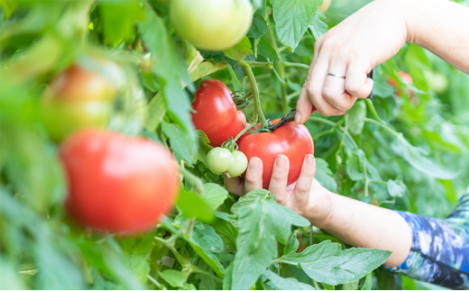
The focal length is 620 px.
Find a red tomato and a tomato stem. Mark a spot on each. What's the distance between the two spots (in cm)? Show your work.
Red tomato: pixel (118, 180), depth: about 41.2 cm
Tomato stem: pixel (253, 89), depth: about 69.3 cm
Gap across the image: about 13.2 cm
Depth gap = 69.3 - 41.2 = 28.1 cm
Straight-line distance = sqrt(gap across the image^2 + depth gap^2) = sqrt(13.2^2 + 28.1^2) = 31.0 cm
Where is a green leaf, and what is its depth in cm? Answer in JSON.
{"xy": [344, 265], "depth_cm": 63.7}
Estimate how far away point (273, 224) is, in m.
0.556
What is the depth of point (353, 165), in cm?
96.4
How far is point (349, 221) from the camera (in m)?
0.877
